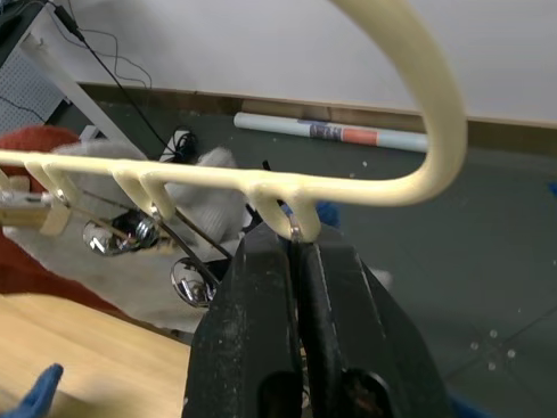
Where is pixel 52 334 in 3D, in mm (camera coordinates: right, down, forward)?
(-209, 116, 403)

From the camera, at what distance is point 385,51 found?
65 millimetres

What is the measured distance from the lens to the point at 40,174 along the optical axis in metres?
0.09

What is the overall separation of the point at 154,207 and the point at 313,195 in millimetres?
47

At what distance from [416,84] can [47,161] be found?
71 mm

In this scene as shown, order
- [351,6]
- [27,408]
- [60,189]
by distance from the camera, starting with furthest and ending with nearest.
[27,408] → [60,189] → [351,6]

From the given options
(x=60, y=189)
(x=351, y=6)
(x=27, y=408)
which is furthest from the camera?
(x=27, y=408)

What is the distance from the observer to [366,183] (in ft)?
0.24

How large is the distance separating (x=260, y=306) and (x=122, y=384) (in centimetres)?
34.3

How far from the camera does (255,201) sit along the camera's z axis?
0.08 m

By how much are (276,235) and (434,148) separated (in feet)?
0.10

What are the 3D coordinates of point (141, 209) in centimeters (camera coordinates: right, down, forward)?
(-3.4, 0.0, 10.7)

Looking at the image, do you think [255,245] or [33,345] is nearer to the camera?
[255,245]

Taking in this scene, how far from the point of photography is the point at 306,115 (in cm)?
133.6

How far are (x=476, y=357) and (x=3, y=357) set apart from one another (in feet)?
2.74

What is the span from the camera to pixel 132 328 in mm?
382

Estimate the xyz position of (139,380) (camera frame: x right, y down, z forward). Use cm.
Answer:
(-11.2, 13.8, 35.7)

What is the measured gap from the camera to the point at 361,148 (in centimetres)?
127.0

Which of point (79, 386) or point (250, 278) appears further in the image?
point (79, 386)

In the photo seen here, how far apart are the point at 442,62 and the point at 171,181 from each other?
2.38 inches

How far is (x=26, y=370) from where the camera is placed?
39.1 cm

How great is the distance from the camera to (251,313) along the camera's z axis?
0.07 meters

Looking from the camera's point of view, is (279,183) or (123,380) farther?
(123,380)
